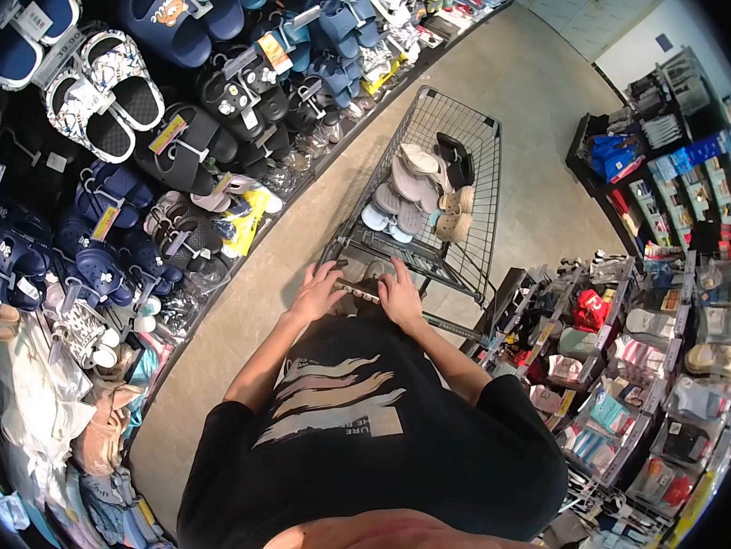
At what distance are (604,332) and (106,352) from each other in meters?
1.78

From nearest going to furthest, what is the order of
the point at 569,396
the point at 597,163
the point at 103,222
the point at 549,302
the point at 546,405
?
the point at 103,222 → the point at 569,396 → the point at 546,405 → the point at 549,302 → the point at 597,163

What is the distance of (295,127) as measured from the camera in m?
1.06

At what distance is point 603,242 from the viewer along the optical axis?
180.1 cm

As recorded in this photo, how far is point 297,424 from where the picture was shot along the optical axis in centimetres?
27.5

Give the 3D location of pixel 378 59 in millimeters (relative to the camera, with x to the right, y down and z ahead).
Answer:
(75, -1012, 1037)

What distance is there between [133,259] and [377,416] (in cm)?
118.2

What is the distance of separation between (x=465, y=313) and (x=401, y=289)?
3.794 feet

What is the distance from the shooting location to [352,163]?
1.60m

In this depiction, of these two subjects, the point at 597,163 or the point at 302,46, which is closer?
the point at 302,46

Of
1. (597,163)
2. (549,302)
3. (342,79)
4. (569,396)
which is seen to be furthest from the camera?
(597,163)

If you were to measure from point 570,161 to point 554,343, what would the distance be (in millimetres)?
1687

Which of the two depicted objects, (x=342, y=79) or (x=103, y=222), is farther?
(x=342, y=79)

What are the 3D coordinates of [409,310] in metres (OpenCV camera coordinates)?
(0.099, 0.080, 0.623)

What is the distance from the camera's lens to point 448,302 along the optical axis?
165.1 cm

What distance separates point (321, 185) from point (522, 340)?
1.45m

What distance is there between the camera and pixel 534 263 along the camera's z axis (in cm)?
174.5

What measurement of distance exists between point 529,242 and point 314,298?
5.662 feet

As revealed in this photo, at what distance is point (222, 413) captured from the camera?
1.205 ft

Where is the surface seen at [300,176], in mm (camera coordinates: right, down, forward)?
(-341, -521, 1404)

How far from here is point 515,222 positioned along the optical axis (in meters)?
1.78

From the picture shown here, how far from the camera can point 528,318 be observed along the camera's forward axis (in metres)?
1.46
